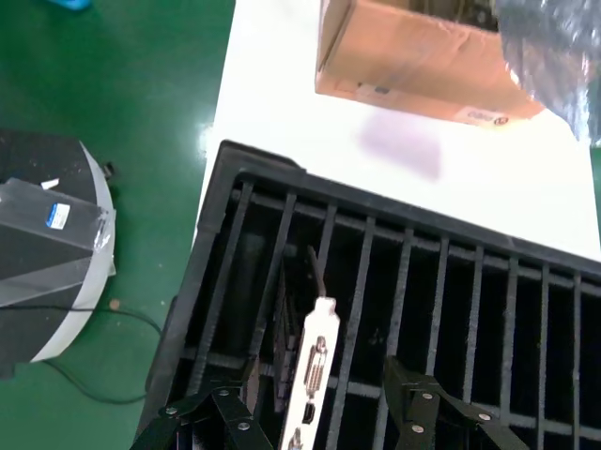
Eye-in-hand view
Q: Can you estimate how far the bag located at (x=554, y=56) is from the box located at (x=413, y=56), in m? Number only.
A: 0.218
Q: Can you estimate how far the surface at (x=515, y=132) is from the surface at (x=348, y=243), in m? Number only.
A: 0.387
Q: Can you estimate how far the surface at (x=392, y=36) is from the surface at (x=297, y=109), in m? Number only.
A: 0.157
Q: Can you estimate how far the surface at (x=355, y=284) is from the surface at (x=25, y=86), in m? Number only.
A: 1.240
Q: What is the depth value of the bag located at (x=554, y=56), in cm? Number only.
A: 22.7
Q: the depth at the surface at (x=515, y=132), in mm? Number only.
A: 576
